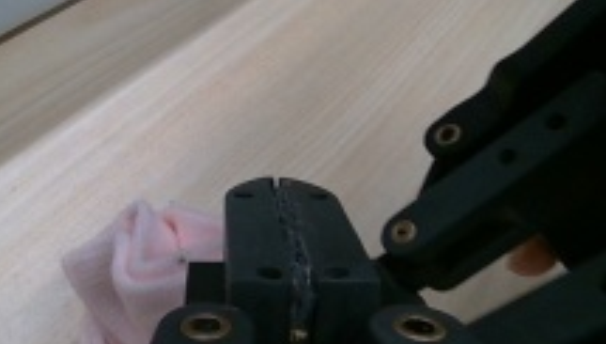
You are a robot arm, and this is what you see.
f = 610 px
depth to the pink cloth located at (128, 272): 0.13 m
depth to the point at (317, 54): 0.25 m
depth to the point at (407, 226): 0.13 m
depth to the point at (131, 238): 0.13 m
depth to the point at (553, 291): 0.09 m
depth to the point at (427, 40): 0.27 m
